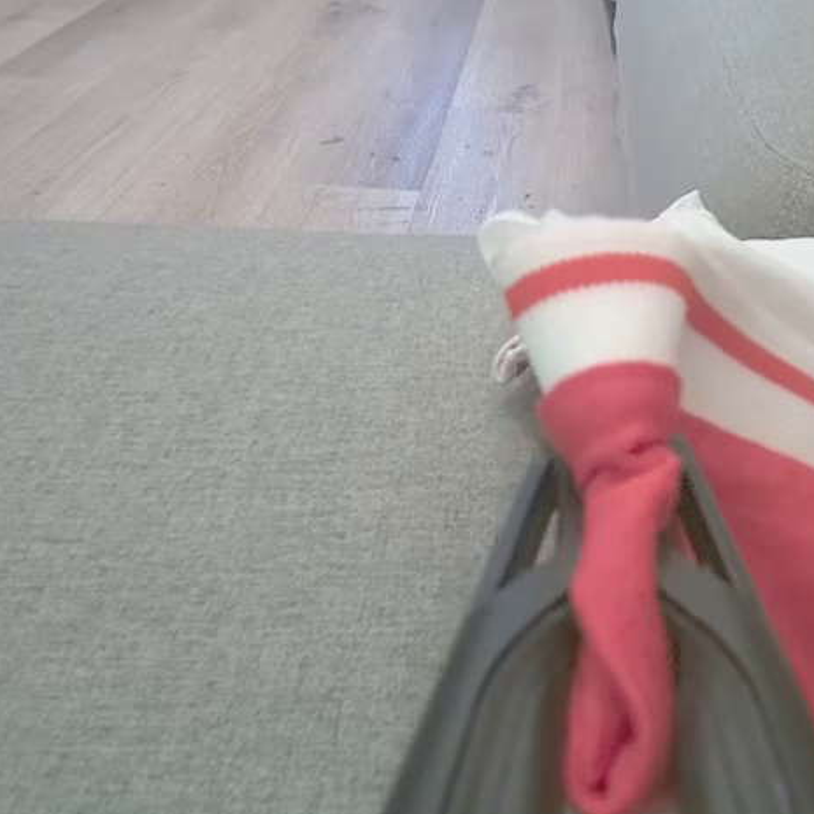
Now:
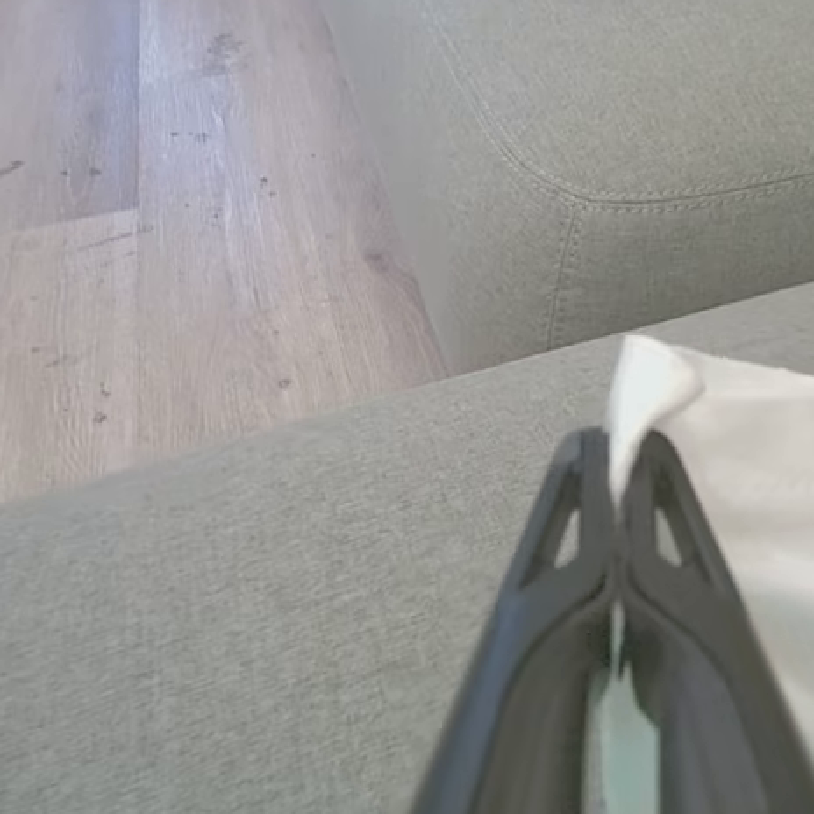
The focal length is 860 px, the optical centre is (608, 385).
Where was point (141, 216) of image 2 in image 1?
[421, 198]
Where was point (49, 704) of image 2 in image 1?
[316, 296]
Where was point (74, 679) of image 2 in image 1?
[337, 291]
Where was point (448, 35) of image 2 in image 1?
[729, 54]
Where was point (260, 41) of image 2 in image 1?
[556, 95]
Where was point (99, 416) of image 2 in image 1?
hidden
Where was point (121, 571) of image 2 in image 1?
[387, 254]
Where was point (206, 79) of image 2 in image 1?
[503, 113]
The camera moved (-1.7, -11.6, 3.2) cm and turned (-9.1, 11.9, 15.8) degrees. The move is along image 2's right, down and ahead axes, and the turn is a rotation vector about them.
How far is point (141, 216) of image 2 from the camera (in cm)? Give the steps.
Same point in image 1: (421, 198)
Lens distortion: small
Without the rotation = (421, 198) rotated by (9.1, -11.9, -15.8) degrees = (139, 122)
Shift in y = 122 − 216 = -94 px
Pixels from centre = 122 − 385 = -263 px
Depth = (focal length × move down − pixels from centre × move ahead) / shift = (860 × (-11.6) − (-263) × 3.2) / (-94) = (-9976 − (-841.6)) / (-94) = -9134.4 / (-94) = 97.2 cm
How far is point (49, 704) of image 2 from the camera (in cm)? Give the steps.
Same point in image 1: (316, 296)
Lens distortion: too large to triangulate
Estimated depth ≈ 21.1 cm
